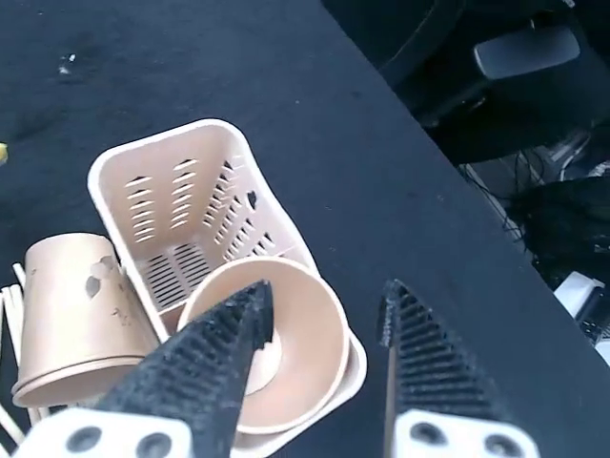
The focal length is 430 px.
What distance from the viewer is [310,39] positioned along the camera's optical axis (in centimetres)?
44.7

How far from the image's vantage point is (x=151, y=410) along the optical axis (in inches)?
3.24

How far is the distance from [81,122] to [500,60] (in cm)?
49.4

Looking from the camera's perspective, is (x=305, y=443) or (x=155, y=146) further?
(x=305, y=443)

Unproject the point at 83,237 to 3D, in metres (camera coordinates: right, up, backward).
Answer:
(-0.140, -0.009, -0.282)

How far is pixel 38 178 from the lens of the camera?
330 millimetres

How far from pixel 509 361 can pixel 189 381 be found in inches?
15.47

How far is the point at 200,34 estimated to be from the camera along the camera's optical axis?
40.9 cm

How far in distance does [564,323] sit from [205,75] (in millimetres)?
427

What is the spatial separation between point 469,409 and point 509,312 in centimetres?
38.2

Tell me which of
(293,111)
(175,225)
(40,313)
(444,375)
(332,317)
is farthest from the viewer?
(293,111)

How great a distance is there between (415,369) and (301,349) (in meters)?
0.130

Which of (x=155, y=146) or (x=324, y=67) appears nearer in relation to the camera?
(x=155, y=146)

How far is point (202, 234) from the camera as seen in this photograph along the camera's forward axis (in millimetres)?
340

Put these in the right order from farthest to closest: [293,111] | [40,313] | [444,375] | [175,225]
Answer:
1. [293,111]
2. [175,225]
3. [40,313]
4. [444,375]

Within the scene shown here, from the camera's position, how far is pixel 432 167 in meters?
0.444

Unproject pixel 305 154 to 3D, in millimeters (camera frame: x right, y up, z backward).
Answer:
(6, 64, -403)

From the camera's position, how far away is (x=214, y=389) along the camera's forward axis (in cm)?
8.9

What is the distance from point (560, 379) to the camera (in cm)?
41.7

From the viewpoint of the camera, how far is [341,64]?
451 millimetres

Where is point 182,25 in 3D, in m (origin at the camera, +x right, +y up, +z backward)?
(-0.109, 0.184, -0.406)

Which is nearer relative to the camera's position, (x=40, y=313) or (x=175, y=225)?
(x=40, y=313)

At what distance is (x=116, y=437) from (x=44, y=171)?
317mm
